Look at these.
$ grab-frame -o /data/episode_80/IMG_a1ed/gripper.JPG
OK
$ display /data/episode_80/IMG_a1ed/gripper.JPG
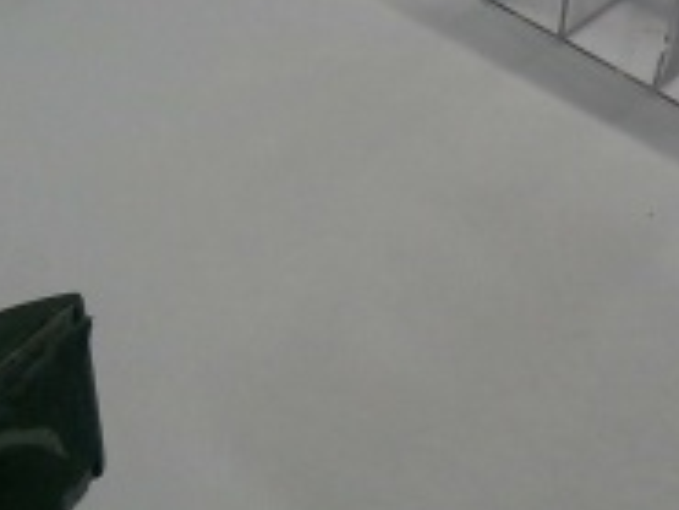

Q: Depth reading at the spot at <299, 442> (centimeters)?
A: I'd estimate 20.7 cm.
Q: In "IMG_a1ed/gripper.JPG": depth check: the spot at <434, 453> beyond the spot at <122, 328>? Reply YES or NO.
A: NO
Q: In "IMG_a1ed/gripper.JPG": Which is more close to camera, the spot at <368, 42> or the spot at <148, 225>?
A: the spot at <148, 225>
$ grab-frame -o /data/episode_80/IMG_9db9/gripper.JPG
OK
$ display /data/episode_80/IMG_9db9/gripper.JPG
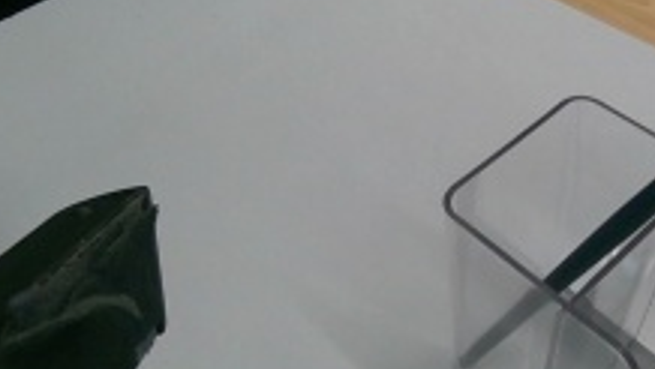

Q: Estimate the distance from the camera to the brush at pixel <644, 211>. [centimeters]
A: Its depth is about 17.5 cm.
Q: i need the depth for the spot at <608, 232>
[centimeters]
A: 18.5 cm.
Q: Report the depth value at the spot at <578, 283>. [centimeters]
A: Approximately 22.5 cm.
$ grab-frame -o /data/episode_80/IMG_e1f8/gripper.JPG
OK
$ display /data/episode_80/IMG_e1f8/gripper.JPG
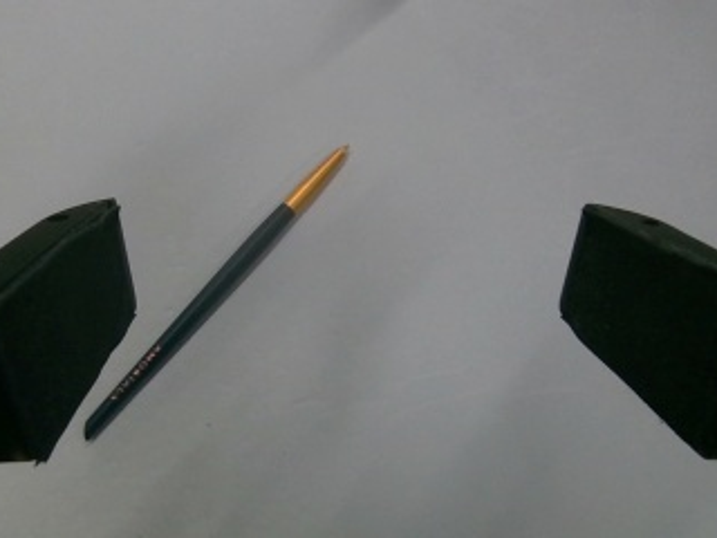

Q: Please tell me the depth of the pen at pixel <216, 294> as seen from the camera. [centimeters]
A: It's roughly 17.9 cm from the lens.
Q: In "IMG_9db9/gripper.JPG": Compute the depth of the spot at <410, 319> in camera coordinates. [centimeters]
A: 26.4 cm or so.
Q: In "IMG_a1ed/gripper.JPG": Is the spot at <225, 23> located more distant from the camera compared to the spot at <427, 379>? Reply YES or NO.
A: YES
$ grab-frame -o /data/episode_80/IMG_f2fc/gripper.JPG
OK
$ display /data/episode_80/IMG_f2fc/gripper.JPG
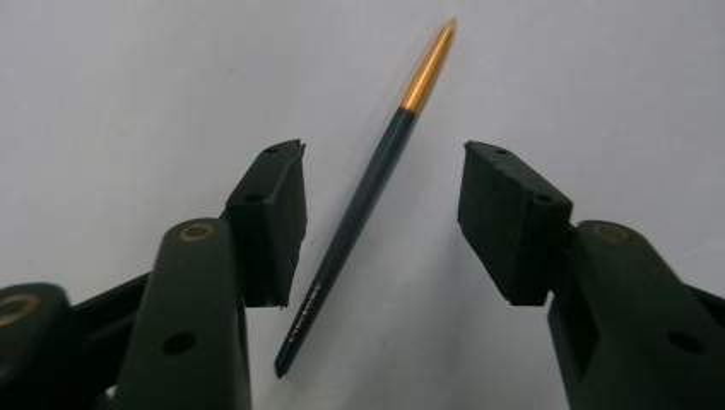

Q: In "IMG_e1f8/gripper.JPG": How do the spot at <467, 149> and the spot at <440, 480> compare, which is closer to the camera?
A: The spot at <440, 480>.
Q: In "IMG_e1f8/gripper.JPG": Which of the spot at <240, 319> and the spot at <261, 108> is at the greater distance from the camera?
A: That's the spot at <261, 108>.
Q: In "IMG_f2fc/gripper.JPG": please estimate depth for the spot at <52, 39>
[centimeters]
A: Its depth is about 15.5 cm.
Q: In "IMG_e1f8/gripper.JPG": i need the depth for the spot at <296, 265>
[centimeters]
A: The depth is 19.0 cm.
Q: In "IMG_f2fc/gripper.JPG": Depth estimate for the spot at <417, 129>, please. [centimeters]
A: About 14.2 cm from the camera.
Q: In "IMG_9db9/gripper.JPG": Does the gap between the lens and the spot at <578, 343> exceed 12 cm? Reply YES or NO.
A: YES
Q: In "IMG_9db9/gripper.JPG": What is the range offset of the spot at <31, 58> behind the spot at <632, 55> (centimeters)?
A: 8.4 cm farther.
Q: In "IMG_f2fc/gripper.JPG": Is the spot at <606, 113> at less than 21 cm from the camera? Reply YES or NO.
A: YES
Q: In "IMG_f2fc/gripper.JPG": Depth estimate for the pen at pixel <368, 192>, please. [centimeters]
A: I'd say 13.8 cm.
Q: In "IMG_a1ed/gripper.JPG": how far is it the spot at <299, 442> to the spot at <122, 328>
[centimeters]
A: 6.5 cm
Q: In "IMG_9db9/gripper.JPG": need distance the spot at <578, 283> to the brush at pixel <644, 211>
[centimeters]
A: They're about 5.8 cm apart.
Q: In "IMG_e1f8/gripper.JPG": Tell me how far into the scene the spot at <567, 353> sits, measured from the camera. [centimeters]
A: 18.9 cm, roughly.
